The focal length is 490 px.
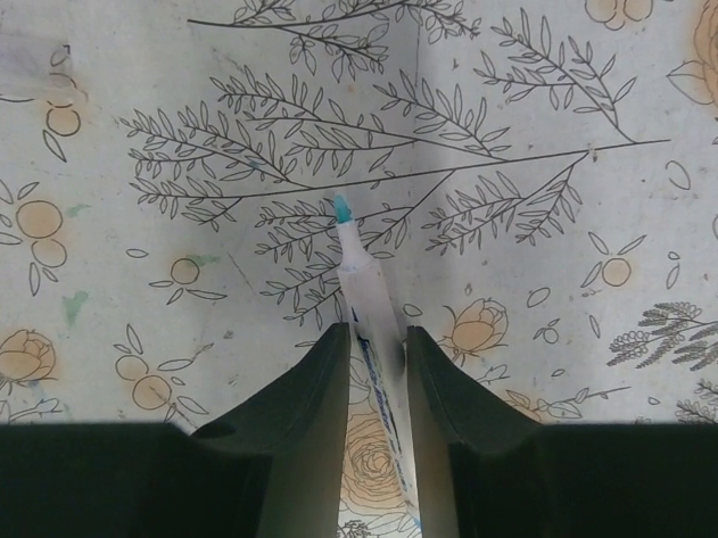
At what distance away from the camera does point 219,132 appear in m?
0.139

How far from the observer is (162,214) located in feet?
0.475

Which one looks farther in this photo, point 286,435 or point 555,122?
point 555,122

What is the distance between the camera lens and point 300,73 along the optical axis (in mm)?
136

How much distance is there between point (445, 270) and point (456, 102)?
0.049 m

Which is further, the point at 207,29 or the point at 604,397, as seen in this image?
the point at 604,397

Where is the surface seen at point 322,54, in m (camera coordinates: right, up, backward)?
(-0.010, 0.059, -0.134)

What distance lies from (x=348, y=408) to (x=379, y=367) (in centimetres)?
1.8

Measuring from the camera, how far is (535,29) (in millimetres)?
132

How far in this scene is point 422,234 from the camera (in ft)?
0.478

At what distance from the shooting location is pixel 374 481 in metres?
0.165

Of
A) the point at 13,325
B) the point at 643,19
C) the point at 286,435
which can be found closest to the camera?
the point at 286,435

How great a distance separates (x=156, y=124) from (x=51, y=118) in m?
0.028

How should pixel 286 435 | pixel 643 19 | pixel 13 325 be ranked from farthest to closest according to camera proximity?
pixel 13 325
pixel 643 19
pixel 286 435

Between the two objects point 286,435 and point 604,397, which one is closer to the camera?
point 286,435

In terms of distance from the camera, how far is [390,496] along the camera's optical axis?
16.7 centimetres

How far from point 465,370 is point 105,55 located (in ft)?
0.453

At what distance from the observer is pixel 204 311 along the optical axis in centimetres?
15.2

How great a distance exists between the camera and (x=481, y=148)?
14.0 centimetres

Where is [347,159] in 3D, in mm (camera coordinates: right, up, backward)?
(-3, 31, -141)

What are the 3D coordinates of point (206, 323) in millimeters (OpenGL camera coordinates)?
(-46, -17, -153)

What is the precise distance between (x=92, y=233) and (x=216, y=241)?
3.6 centimetres

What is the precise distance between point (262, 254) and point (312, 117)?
0.042 metres
